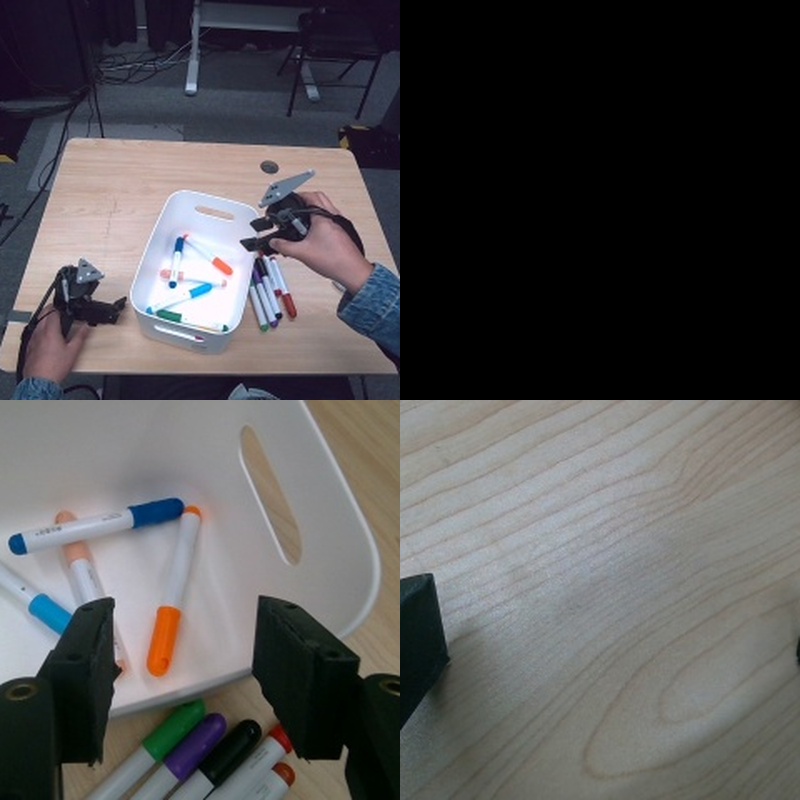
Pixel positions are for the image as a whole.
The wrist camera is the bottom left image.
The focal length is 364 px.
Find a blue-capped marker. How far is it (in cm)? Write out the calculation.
Pixel: (94, 526)
Edges: (8, 545), (184, 506)
Span in pixels = √((184 - 8)² + (545 - 506)²) = 180 px
Physical span ≈ 13.3 cm
Distance from the camera = focal length × physical span / span in pixels = 364 × 13.3 / 180 = 26.9 cm
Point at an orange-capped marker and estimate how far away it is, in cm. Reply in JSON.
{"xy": [169, 607], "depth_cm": 25.5}
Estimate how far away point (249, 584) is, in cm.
23.4
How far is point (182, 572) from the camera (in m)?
0.267
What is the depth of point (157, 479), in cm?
28.0
